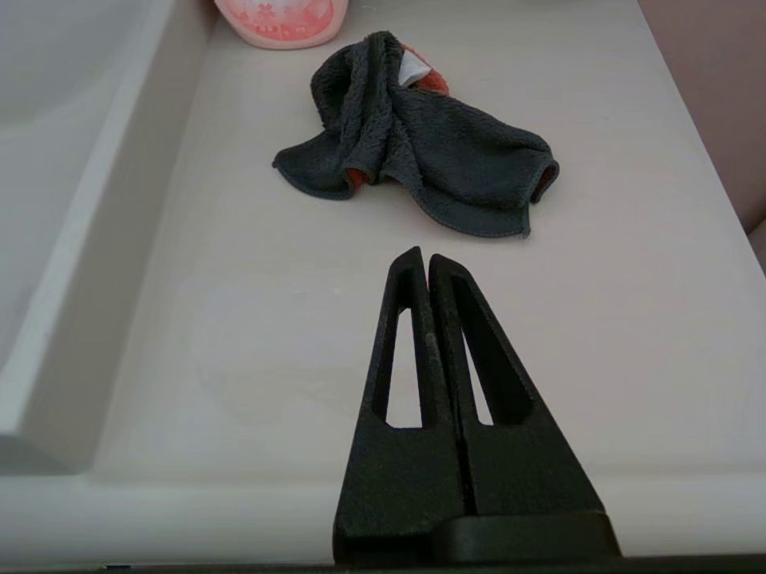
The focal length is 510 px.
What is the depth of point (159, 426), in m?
0.262
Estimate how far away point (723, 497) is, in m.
0.239
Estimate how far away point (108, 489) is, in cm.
24.4
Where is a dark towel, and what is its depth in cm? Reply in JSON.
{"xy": [475, 168], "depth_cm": 32.9}
